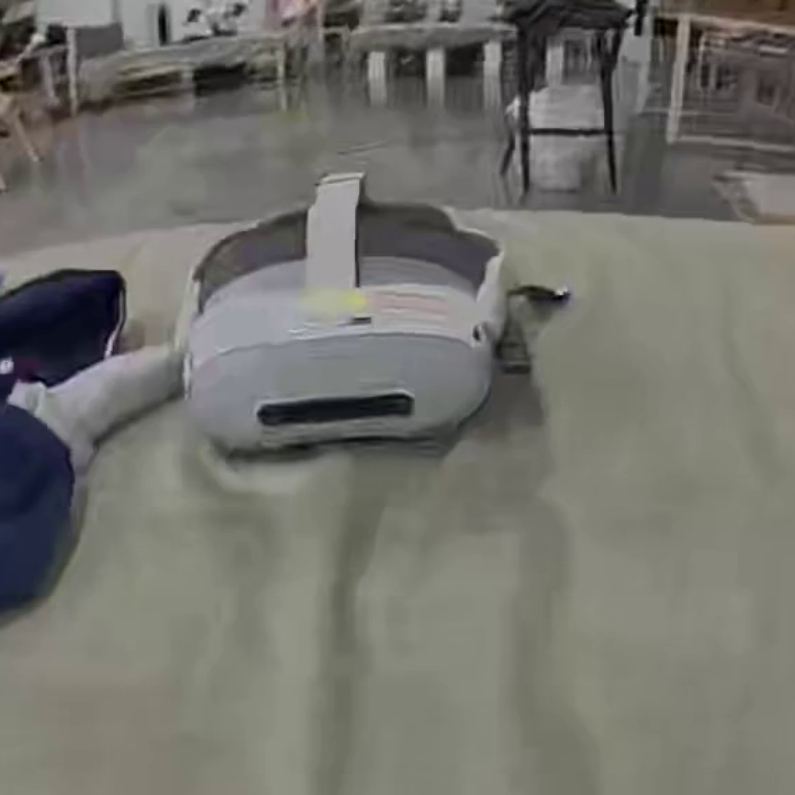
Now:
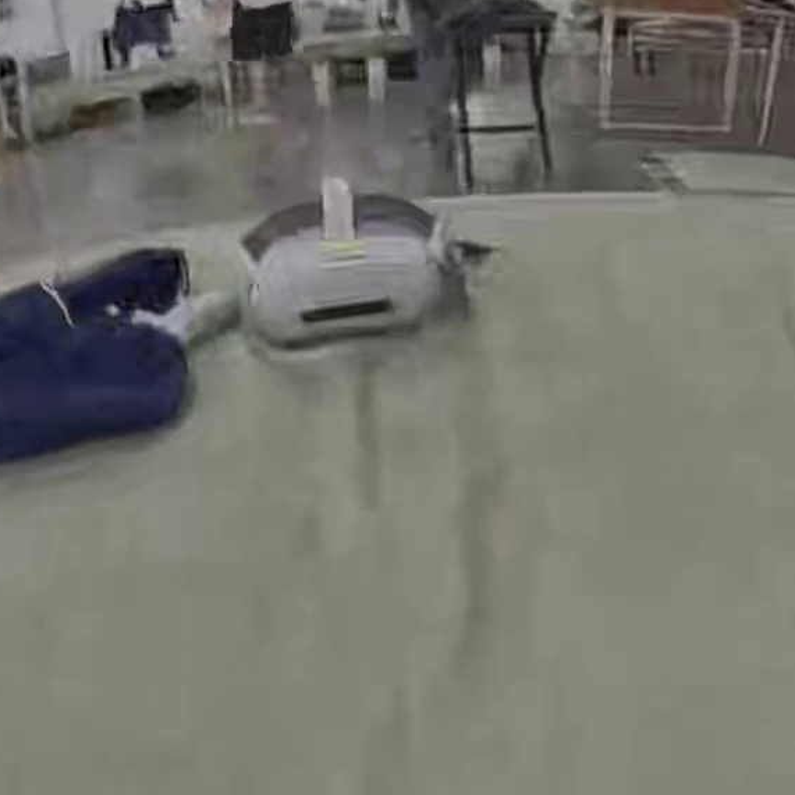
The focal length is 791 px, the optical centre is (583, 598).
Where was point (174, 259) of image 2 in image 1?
[108, 289]
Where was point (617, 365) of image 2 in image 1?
[778, 545]
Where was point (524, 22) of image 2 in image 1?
[594, 19]
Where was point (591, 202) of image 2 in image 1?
[676, 231]
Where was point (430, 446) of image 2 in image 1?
[458, 730]
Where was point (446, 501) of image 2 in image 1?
out of view
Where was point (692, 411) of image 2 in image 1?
out of view
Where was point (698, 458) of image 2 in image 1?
out of view
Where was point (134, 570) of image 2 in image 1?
out of view
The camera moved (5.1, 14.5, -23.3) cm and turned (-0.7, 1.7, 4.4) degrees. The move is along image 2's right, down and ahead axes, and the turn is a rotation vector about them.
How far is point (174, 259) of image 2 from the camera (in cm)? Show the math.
Same point in image 1: (108, 289)
Lens distortion: too large to triangulate
Depth by eye ≈ 68.6 cm
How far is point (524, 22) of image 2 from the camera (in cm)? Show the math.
Same point in image 1: (594, 19)
Lens distortion: too large to triangulate
Depth by eye ≈ 249.6 cm
